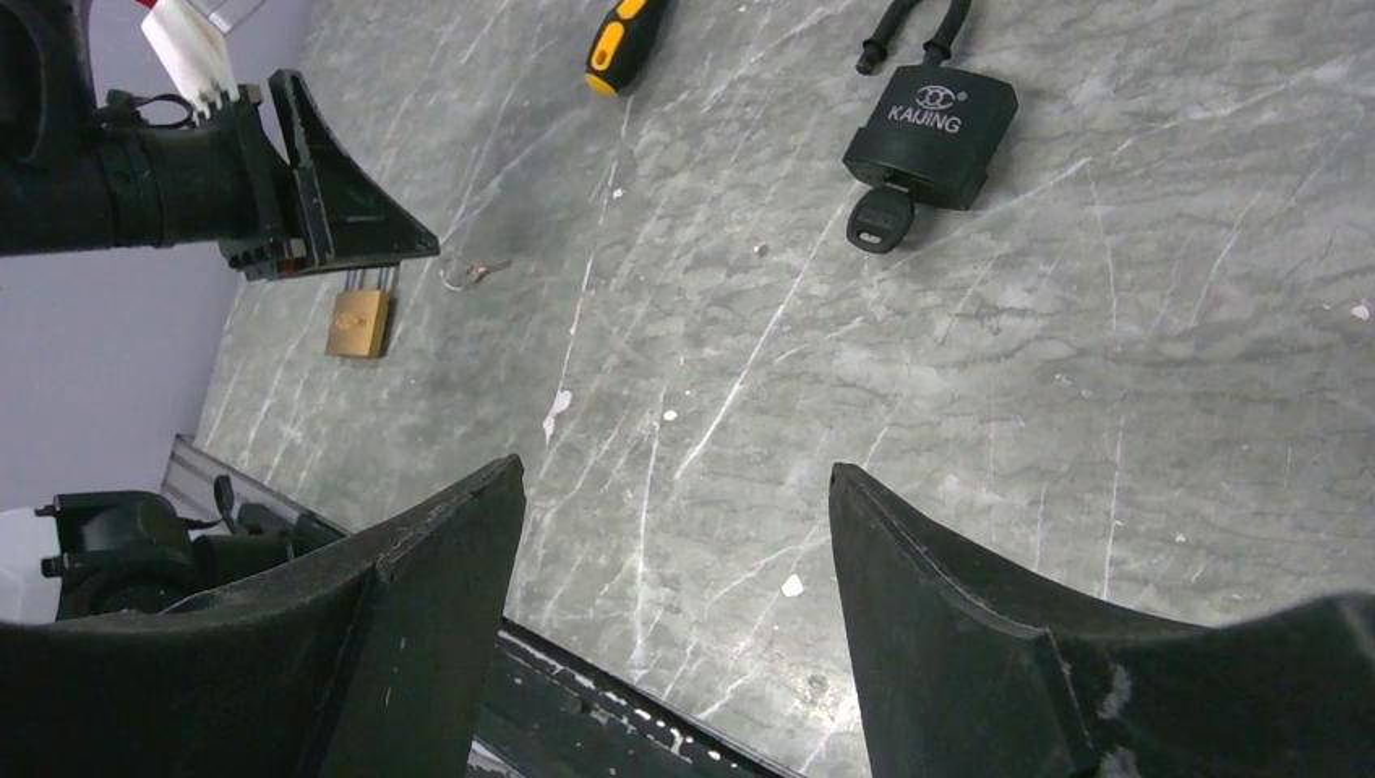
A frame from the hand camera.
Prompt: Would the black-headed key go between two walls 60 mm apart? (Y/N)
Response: Y.

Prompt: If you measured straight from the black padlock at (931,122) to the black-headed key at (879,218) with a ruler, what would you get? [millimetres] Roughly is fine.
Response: 41 mm.

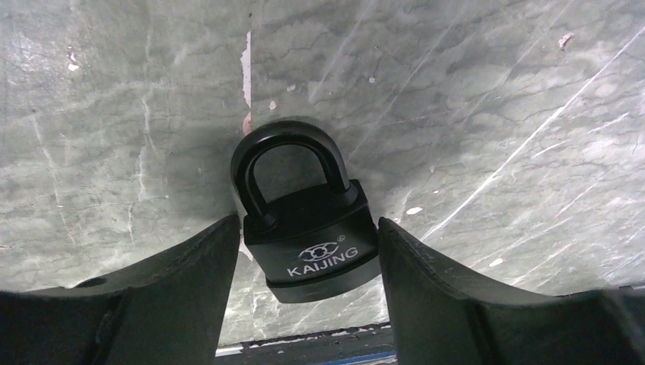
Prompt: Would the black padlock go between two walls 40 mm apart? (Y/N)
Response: N.

